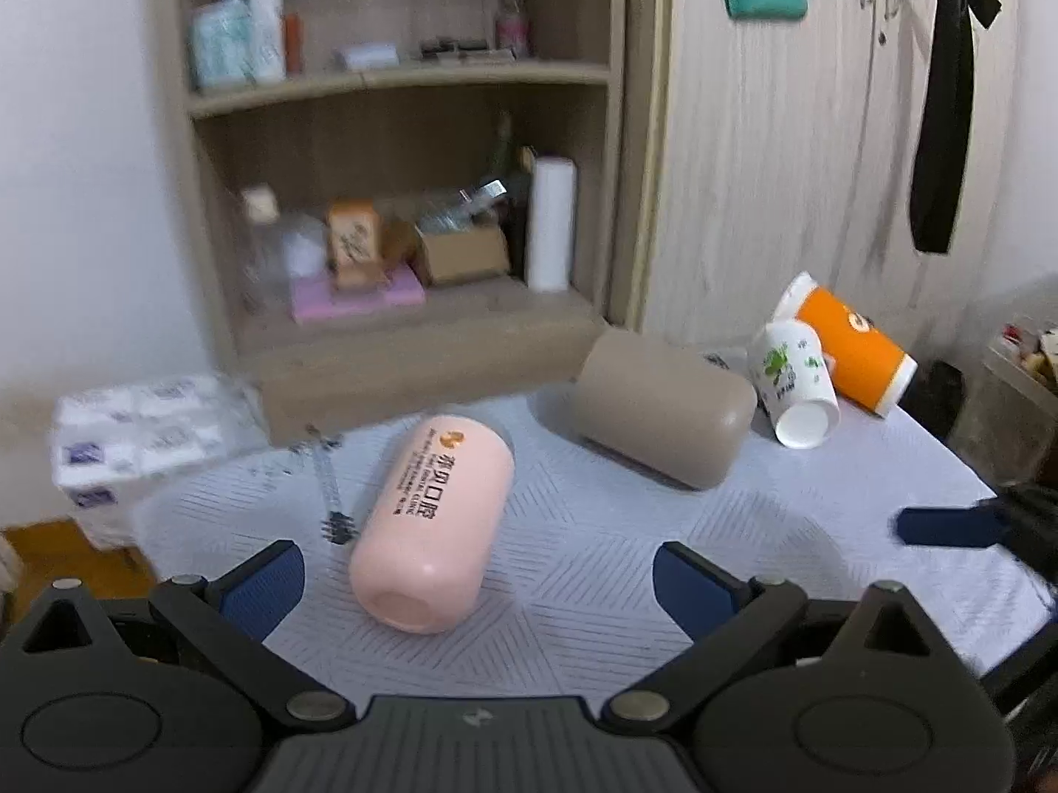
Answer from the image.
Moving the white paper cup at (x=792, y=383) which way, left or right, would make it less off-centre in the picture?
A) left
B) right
A) left
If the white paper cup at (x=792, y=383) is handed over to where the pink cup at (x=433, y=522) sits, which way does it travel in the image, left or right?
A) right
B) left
B) left
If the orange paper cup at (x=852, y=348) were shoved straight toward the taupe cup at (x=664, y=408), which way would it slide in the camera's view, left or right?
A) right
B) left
B) left
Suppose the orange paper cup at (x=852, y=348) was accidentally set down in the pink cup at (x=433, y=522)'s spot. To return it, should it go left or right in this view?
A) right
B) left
A) right
